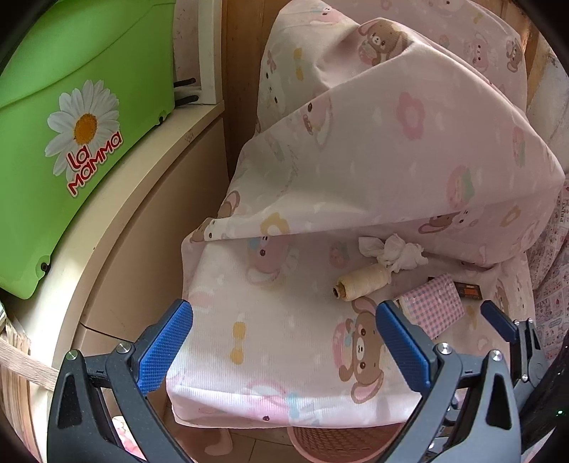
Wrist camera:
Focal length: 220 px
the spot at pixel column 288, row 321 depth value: 17.5 centimeters
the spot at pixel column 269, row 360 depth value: 15.5 centimeters
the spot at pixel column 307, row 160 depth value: 17.4 centimeters
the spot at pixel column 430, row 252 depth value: 21.6 centimeters
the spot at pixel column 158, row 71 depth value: 21.4 centimeters
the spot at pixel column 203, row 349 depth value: 15.3 centimeters
